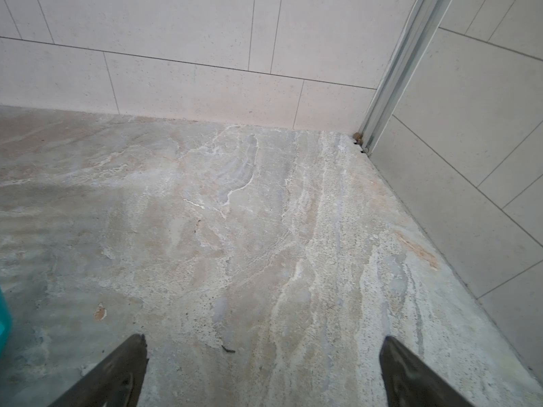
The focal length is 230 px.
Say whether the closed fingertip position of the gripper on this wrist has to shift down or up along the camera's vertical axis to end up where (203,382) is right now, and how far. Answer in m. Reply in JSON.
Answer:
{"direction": "down", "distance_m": 0.054}

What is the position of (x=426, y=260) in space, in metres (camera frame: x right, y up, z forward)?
(0.169, -0.059, 0.252)

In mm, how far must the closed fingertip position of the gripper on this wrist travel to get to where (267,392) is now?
82

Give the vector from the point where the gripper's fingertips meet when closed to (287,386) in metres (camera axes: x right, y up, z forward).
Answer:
(0.014, -0.061, 0.058)

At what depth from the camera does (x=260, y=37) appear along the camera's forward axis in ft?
1.16

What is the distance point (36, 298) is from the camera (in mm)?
159

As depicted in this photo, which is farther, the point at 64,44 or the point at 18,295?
the point at 64,44

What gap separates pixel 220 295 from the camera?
0.18 meters

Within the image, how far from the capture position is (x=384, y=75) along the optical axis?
41.7 cm

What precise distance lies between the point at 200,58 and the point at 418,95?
0.34m

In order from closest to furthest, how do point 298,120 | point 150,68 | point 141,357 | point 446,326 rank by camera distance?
point 141,357 → point 446,326 → point 150,68 → point 298,120

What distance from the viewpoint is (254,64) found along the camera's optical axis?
1.222 ft

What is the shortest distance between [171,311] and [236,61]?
0.34 metres

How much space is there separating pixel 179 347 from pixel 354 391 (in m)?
0.12

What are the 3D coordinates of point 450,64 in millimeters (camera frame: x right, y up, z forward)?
(241, 176, 326)

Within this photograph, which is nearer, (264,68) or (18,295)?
(18,295)

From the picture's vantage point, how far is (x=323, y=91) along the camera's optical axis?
418 millimetres

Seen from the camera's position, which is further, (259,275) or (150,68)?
(150,68)

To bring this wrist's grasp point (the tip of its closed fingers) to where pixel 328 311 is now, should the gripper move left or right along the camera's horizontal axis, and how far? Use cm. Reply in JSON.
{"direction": "right", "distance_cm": 5.1}

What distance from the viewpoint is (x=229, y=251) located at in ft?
0.71

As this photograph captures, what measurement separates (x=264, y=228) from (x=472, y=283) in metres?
0.28

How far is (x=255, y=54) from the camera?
0.36 m

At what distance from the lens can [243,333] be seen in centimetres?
16.7

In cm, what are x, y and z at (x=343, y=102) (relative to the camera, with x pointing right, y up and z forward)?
(13.3, 17.3, 43.7)

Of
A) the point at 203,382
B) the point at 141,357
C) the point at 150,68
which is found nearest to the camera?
the point at 141,357

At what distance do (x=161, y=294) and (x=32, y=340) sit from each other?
0.260 ft

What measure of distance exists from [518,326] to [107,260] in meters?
0.42
